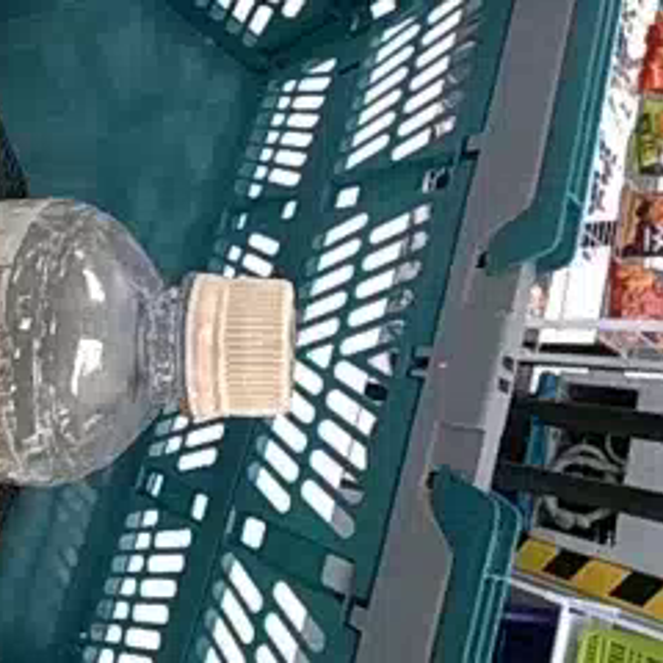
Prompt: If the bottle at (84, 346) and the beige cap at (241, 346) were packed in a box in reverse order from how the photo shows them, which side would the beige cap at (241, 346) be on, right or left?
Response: left

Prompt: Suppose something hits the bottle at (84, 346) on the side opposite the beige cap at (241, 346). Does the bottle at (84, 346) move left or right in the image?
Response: right

